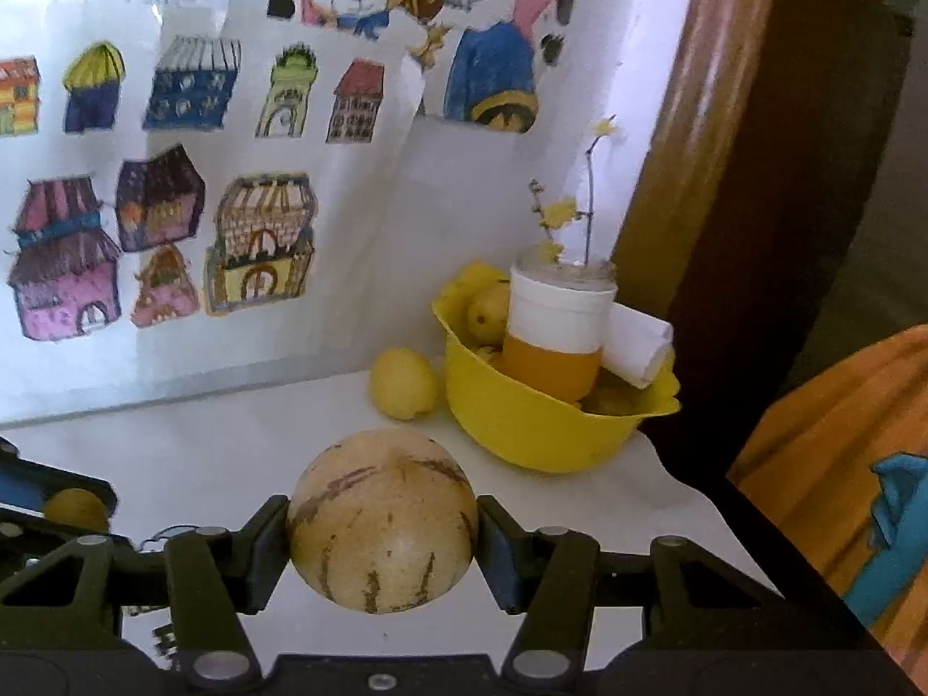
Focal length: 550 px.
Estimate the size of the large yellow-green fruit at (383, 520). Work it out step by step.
Real size ≈ 4.5 cm
Opposite edges: (288, 533), (476, 509)
Size in pixels = √((476 − 288)² + (533 − 509)²) = 190 px
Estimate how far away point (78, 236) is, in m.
0.30
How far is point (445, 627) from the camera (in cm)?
30.4
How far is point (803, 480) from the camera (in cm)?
51.1
